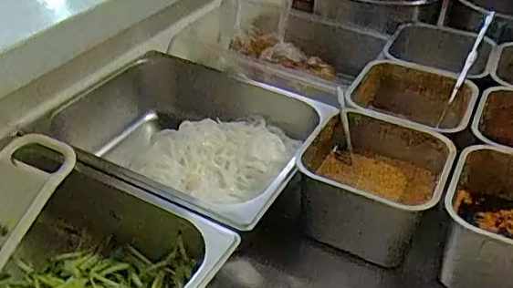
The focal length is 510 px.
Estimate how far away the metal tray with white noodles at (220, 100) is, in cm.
70.1
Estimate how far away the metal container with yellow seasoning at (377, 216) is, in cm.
61.7
